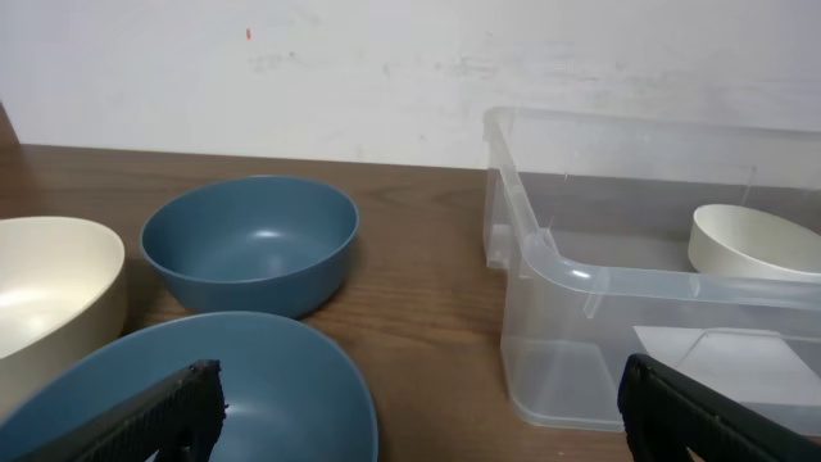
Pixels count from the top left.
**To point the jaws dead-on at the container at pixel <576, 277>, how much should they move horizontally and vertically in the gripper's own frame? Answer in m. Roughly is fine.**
right by 0.07, down by 0.03

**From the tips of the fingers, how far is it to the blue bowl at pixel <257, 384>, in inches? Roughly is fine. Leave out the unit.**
8

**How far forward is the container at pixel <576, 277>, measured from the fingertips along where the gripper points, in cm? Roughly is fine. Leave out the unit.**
9

